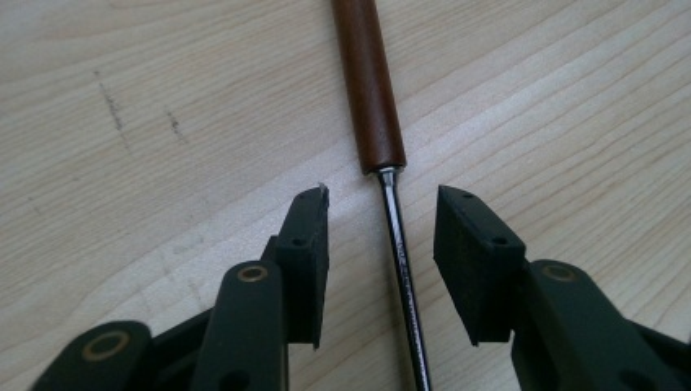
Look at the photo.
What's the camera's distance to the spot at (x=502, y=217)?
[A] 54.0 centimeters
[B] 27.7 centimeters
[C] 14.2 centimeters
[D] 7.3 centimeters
[C]
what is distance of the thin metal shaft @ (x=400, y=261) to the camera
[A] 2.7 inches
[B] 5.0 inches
[B]
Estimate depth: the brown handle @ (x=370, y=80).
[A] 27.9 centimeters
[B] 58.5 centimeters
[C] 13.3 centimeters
[C]
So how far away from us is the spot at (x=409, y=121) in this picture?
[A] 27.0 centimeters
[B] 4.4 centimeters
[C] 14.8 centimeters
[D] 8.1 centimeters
[C]
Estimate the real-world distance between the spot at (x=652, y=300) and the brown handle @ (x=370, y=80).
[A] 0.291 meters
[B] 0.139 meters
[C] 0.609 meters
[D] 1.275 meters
[B]
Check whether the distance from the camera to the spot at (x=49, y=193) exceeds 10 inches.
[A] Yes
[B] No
[B]
